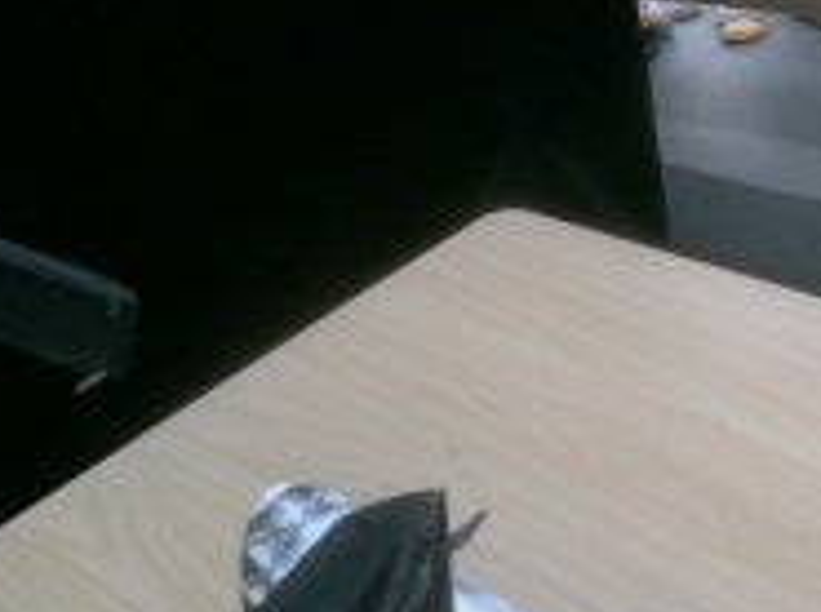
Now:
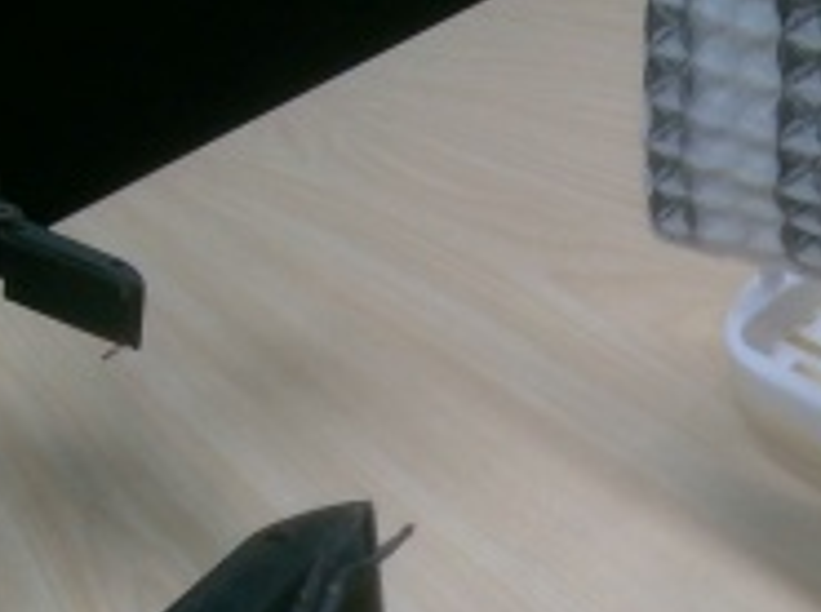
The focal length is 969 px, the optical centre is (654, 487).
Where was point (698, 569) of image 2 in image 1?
out of view
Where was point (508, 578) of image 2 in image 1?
out of view
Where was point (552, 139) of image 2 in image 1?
hidden
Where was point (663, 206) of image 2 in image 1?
out of view
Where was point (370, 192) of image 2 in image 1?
[165, 608]
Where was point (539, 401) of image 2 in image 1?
out of view
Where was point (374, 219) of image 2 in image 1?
out of view
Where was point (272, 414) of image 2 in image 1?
out of view
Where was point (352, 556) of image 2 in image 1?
on the gripper
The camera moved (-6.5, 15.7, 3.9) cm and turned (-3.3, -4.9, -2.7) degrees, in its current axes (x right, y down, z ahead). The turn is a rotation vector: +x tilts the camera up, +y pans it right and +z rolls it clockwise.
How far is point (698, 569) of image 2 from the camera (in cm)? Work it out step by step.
Match in image 1: out of view, so can't triangulate
Depth ≈ 25.5 cm
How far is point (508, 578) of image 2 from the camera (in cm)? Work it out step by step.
Match in image 1: out of view, so can't triangulate
Depth ≈ 26.6 cm
